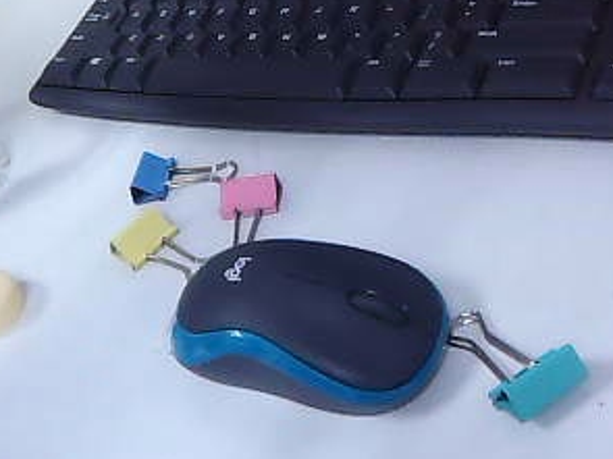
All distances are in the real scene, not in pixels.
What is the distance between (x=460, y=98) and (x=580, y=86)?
4.6 centimetres

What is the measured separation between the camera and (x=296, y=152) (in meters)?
0.428

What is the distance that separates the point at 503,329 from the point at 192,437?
11.2 cm

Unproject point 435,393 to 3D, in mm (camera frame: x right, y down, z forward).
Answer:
(41, 53, 311)

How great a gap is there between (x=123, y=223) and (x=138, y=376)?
0.096 m

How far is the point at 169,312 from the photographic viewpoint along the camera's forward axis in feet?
1.224

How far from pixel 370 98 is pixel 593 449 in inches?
7.23

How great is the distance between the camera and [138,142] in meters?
0.472

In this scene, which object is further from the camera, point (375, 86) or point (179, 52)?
point (179, 52)

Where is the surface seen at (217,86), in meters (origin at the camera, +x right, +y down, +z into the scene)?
(-0.043, -0.069, 0.450)

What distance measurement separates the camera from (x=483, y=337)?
32.1 cm

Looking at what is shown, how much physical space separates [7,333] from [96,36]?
0.197 metres

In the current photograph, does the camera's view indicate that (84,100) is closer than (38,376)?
No

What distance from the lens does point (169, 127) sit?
0.473 m

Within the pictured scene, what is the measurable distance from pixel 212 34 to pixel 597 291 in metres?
0.242

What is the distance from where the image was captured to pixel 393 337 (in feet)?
1.006

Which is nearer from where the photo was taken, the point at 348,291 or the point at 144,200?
the point at 348,291

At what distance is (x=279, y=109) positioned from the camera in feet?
1.418

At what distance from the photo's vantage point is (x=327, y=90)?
42.1 cm

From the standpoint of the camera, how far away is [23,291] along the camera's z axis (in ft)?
1.334

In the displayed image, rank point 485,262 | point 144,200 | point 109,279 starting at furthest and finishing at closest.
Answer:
point 144,200
point 109,279
point 485,262

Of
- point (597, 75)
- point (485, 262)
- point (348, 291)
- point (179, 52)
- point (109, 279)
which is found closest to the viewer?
point (348, 291)

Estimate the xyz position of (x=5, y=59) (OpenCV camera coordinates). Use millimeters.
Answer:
(-191, -108, 585)
